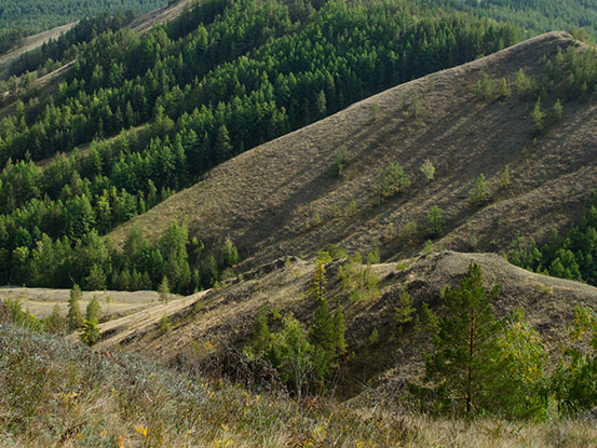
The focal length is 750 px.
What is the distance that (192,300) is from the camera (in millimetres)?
61899

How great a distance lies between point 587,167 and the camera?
81.5 m

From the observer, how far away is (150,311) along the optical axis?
64509 millimetres

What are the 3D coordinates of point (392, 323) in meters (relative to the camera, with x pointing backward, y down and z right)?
(-44.28, 5.66, 5.26)

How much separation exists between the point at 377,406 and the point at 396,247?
216ft

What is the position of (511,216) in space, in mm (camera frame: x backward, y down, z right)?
(-77622, -858, 21030)

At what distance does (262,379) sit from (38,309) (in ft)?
177

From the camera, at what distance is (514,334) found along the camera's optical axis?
35.2 meters

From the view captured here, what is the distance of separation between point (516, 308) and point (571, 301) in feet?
10.2

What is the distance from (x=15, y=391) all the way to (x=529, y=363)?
27.9 metres

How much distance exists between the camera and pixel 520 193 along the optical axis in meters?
81.5

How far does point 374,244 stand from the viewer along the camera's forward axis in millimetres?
80160

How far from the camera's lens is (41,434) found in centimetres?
787

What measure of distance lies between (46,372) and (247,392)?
208 inches

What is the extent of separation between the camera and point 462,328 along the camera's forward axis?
27.7m

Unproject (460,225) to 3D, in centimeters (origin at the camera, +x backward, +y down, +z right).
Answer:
(-7903, 2, 1633)

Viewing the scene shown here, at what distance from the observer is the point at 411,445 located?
10924mm

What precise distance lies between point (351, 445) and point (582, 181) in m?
75.2
